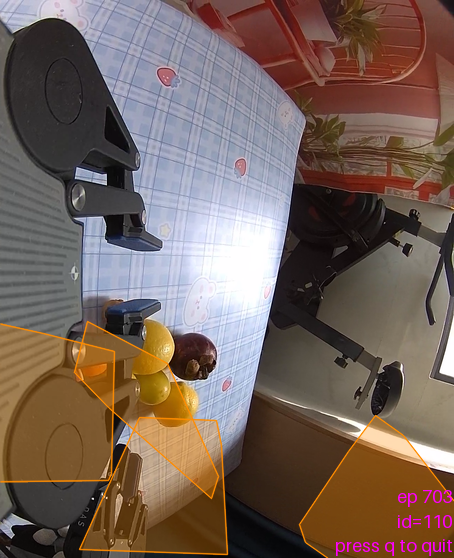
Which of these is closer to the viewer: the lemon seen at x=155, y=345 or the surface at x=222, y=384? Looks like the lemon seen at x=155, y=345.
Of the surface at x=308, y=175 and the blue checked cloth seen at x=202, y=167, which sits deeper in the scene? the surface at x=308, y=175
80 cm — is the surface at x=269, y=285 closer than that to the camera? Yep.
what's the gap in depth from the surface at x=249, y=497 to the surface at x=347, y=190 The surface at x=347, y=190 is farther by 45.0 cm.
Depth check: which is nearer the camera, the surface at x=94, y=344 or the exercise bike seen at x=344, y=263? That would be the surface at x=94, y=344.
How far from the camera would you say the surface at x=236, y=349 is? That's 43.1 cm.
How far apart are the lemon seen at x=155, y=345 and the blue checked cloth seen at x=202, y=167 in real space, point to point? ~20.6 cm
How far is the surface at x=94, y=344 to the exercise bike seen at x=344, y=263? 106.7 cm
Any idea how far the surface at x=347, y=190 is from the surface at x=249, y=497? I get 118.1 cm.
